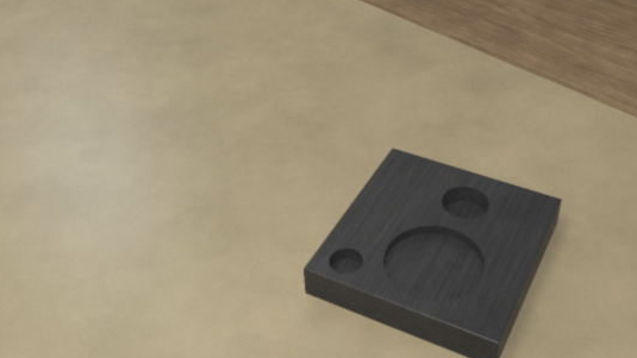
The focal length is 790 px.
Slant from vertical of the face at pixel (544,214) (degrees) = 90
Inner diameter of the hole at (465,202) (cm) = 2.5
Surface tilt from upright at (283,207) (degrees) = 90
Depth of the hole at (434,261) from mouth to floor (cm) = 0.6
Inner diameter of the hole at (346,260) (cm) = 1.7
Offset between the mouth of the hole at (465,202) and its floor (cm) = 1.1
